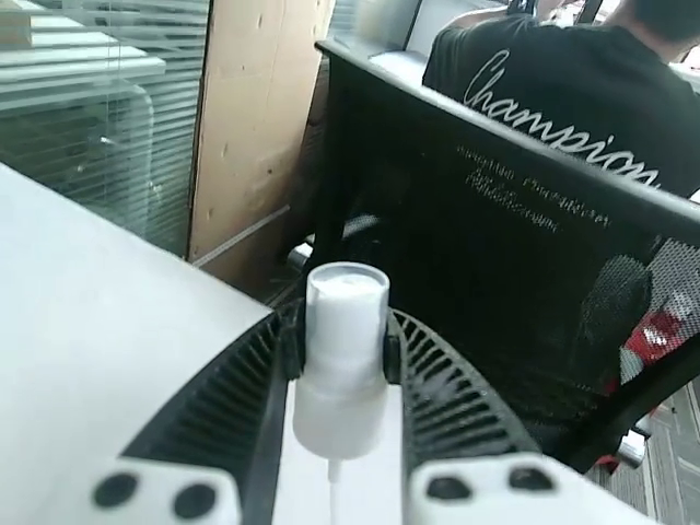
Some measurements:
> how far away is point (537,423) from the camera in this shot
23.3 inches
> Of point (70,426) and point (168,73), which one is farther from the camera?
Point (168,73)
> Please tell me the depth of point (32,209) as seen from the camera.
18.6 inches
> How far into the scene is point (512,427), counting from the camera?
3.6 inches
> What is the depth value of point (69,278)?
16.4 inches
> Checking: how far is point (566,368) from my camera right now?
21.6 inches
> How far do you reckon point (69,278) is from point (70,426)?
5.9 inches
